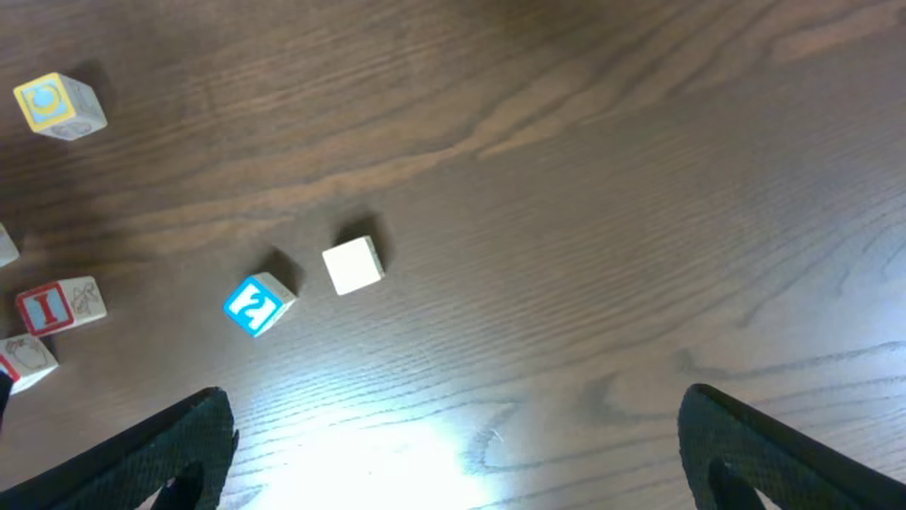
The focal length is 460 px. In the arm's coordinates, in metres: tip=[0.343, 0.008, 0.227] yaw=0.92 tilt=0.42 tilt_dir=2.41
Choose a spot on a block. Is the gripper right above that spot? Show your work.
Block: pixel (58, 101)
Where the gripper would land: (438, 298)
Offset right in the picture ~ -0.241 m
Offset up in the picture ~ 0.126 m
Picture right, in the arm's axes = (cos(yaw), sin(yaw)) = (cos(0.92), sin(0.92)) = (0.606, 0.796)
Picture up, in the arm's axes = (-sin(yaw), cos(yaw)) = (-0.796, 0.606)
Move = offset right * picture right + offset up * picture up = -0.241 * (0.606, 0.796) + 0.126 * (-0.796, 0.606) = (-0.246, -0.115) m
New position = tip + move = (0.343, 0.008) + (-0.246, -0.115) = (0.097, -0.107) m
Length of the move = sqrt((-0.246)**2 + (-0.115)**2) = 0.272 m
Lined up (within 0.02 m)? 0.272 >= 0.02, so no
